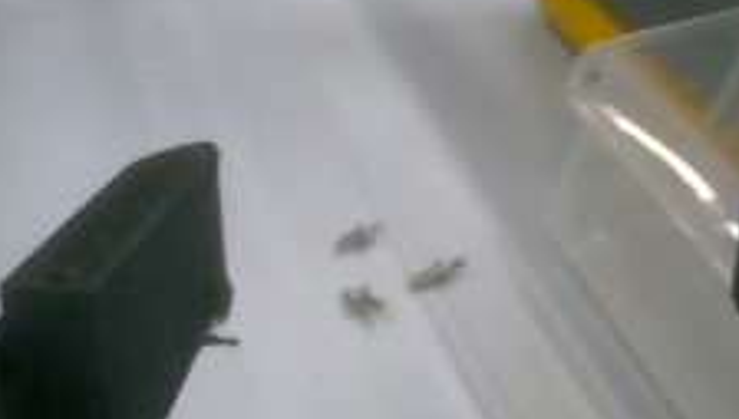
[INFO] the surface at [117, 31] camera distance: 32.2 centimetres
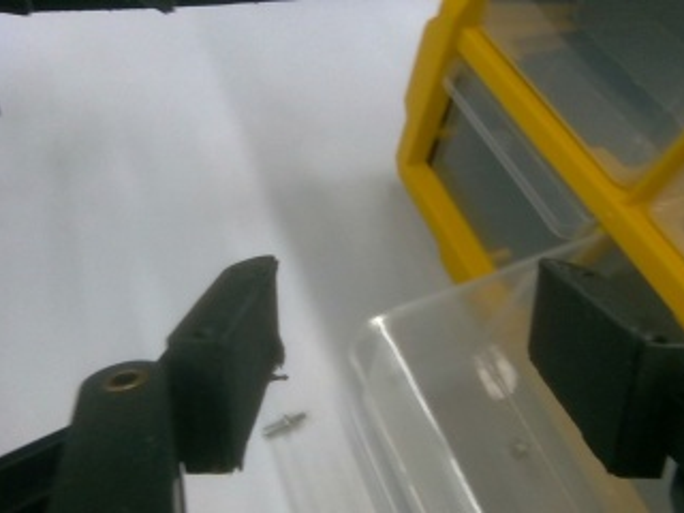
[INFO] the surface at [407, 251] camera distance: 29.7 centimetres
